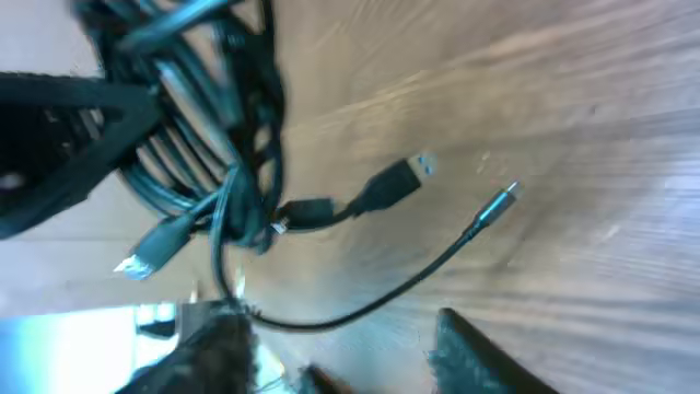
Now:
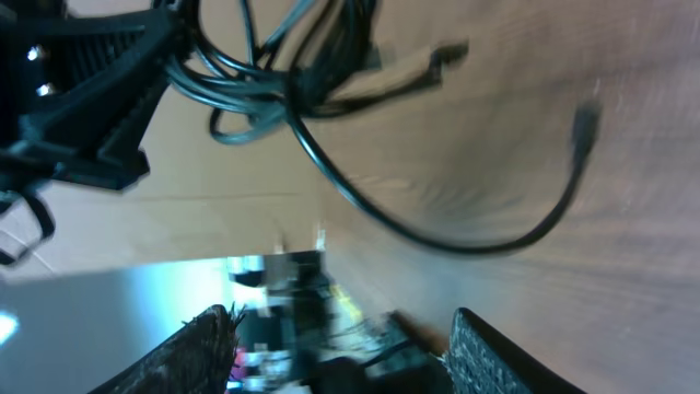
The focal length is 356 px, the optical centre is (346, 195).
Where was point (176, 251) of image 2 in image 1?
[68, 298]
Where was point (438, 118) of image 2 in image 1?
[356, 171]
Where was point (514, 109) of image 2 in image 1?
[421, 169]
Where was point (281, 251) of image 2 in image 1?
[196, 299]
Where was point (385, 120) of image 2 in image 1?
[309, 169]
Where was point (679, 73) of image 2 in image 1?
[542, 152]
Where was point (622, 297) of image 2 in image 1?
[509, 349]
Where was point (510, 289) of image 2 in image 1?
[416, 341]
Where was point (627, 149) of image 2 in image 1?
[509, 212]
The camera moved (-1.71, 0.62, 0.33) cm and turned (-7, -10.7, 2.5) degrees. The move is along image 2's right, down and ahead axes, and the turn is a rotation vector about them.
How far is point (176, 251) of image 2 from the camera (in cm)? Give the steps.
Same point in image 1: (68, 298)
Lens distortion: small
Corrected for the turn = (68, 298) rotated by (7, 10.7, -2.5) degrees = (171, 252)
Parallax in x = 171 − 176 = -5 px, too small to triangulate
Estimated depth ≈ 81.4 cm
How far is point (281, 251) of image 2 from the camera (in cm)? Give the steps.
Same point in image 1: (196, 299)
Lens distortion: small
Corrected for the turn = (196, 299) rotated by (7, 10.7, -2.5) degrees = (276, 253)
Parallax in x = 276 − 281 = -5 px, too small to triangulate
Estimated depth ≈ 89.0 cm
